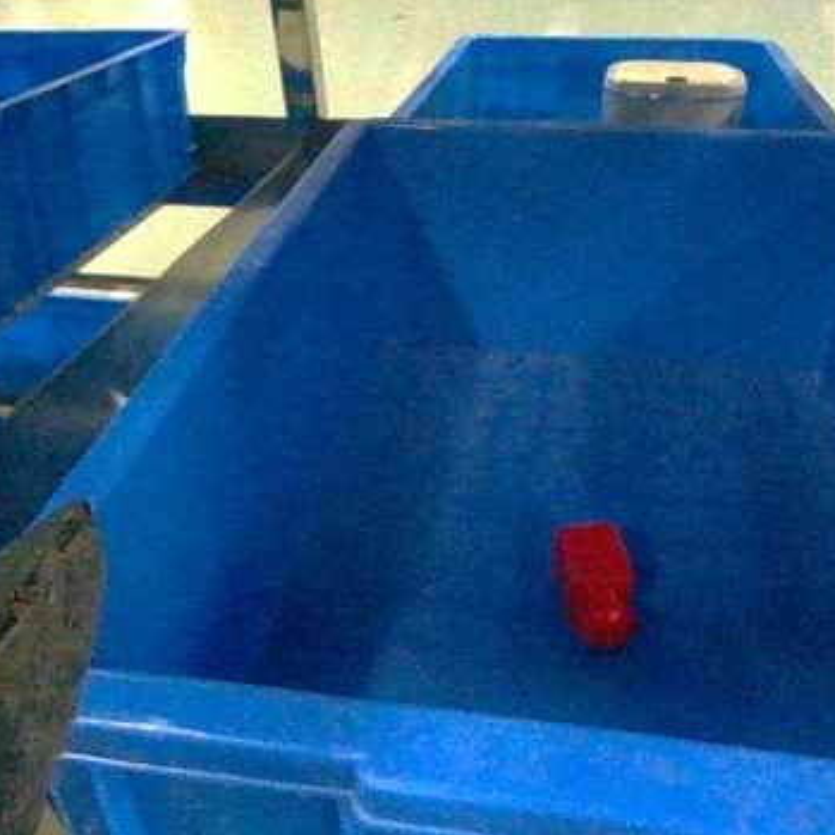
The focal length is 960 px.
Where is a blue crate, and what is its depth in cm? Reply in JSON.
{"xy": [489, 80], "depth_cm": 103.3}
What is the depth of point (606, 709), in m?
0.432
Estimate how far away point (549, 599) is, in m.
0.491
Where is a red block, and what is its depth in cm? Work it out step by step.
Pixel: (596, 577)
Edge pixels: (579, 525), (616, 646)
Size in pixels = √((616 − 579)² + (646 − 525)²) = 127 px
Real size ≈ 6.0 cm
Distance = focal length × real size / size in pixels = 960 × 6.0 / 127 = 45.4 cm
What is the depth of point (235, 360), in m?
0.409
